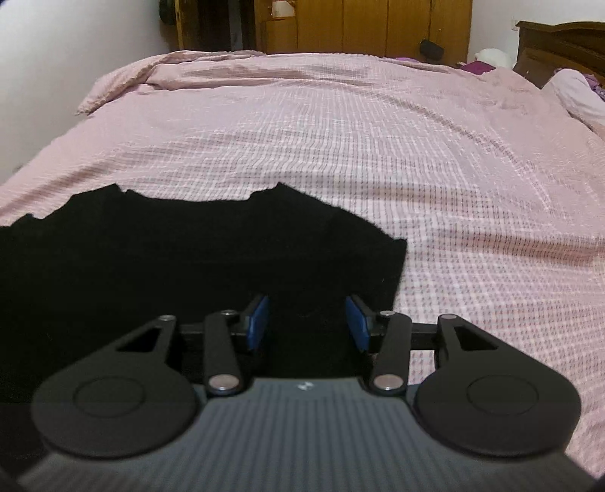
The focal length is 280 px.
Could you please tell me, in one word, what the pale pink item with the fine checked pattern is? Bedspread
Which one's nearer, point <415, 161> or point <354, 37>? In this photo, of point <415, 161> and point <354, 37>, the one closer to the camera is point <415, 161>.
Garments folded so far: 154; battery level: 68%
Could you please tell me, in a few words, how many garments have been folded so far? 154 garments
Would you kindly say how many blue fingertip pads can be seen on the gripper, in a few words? Two blue pads
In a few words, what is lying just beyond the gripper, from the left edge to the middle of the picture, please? A black cloth item
In terms of distance from the camera, by what margin does point <132, 103> exceed point <480, 151>? Along the optical axis, point <132, 103> lies beyond point <480, 151> by 26.4 cm.
The bed cover seen at <378, 151> — depth? The range from the camera to the bed cover seen at <378, 151> is 34.2 cm.
